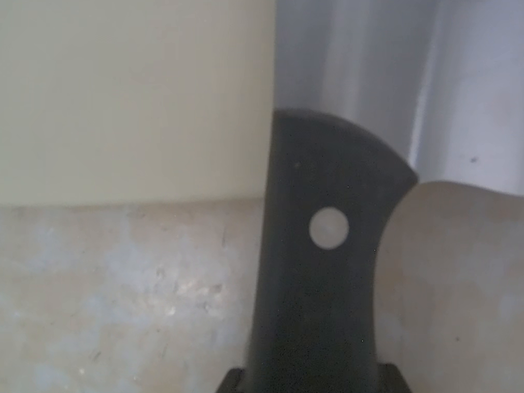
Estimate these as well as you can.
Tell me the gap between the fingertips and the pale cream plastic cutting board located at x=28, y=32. Estimated at 10.6 cm.
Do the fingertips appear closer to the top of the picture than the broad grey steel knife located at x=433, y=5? No.
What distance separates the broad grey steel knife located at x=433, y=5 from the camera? That's 7.9 cm.
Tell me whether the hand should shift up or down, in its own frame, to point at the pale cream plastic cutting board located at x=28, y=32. The gripper should go up.
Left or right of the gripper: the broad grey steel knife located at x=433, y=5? I'm going with right.
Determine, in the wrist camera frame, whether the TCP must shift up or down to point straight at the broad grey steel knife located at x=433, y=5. Needs to go up.
